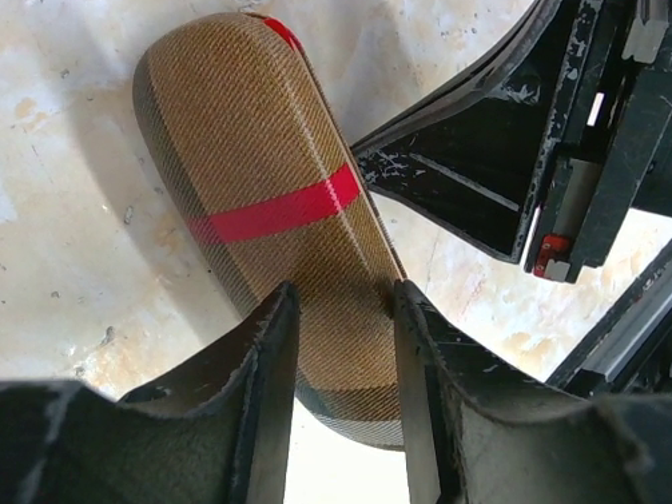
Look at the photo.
Where along the depth axis is the surface at (x=152, y=159), counting from the camera? (in metres)
0.171 m.
The surface at (x=106, y=338) vs the surface at (x=6, y=80): is the first one farther from the camera? Reply YES or NO.
YES
How far apart are the surface at (x=446, y=126) and the surface at (x=152, y=159) in real space, point to point? (in metres)
0.098 m or so.
What's the straight distance from the surface at (x=193, y=159) over to the surface at (x=649, y=74)? (in metres)
0.121 m or so.
Is it more than 0.3 m from the camera to the surface at (x=446, y=126)? Reply YES or NO.
NO
Which object lies further away from the lens, the surface at (x=649, y=74) or the surface at (x=512, y=241)?
The surface at (x=512, y=241) is more distant.
